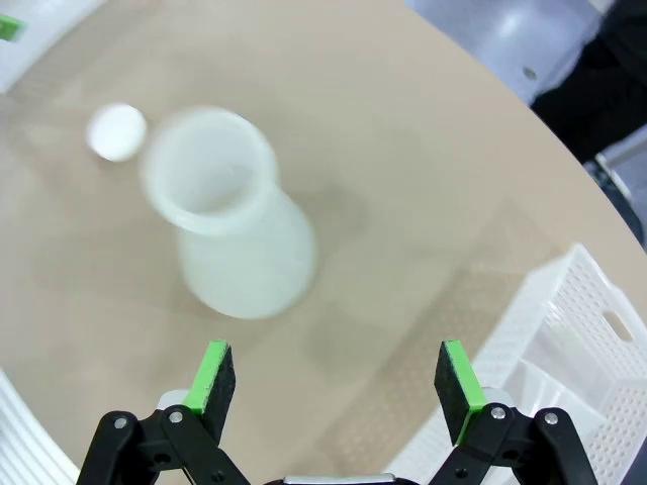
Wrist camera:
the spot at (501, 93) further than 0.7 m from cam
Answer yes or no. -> no
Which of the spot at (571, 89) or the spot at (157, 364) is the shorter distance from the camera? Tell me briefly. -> The spot at (157, 364) is closest.
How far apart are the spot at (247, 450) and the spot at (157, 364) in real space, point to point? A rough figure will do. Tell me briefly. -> Around 0.10 m.
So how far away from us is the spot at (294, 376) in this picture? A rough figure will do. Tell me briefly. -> Somewhere near 0.28 m.
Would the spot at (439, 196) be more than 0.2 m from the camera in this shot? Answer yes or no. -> yes
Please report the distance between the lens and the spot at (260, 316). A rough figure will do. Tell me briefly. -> Close to 0.28 m.
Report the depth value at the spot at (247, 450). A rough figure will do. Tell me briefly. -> The camera is 0.26 m from the spot at (247, 450).
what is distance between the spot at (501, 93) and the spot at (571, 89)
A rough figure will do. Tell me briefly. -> approx 0.60 m
